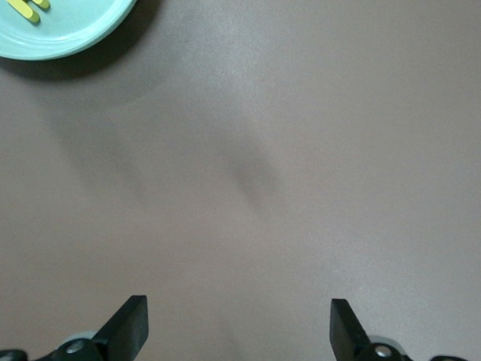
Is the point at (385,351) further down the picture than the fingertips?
yes

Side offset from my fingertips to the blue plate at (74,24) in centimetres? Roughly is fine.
14 to the left

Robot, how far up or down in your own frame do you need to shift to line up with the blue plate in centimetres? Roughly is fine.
20 up

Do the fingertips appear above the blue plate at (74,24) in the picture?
no

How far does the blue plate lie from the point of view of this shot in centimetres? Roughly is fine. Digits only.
25

